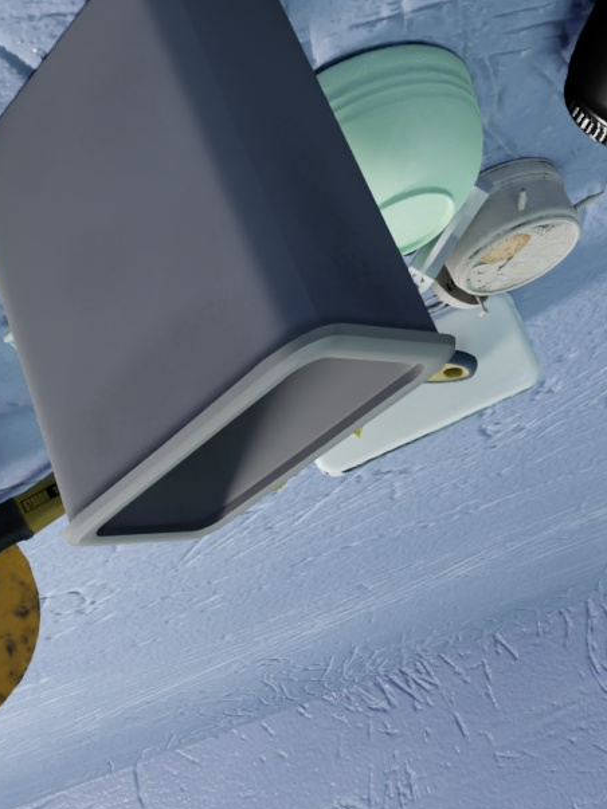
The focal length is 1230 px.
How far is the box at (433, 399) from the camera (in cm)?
108.0
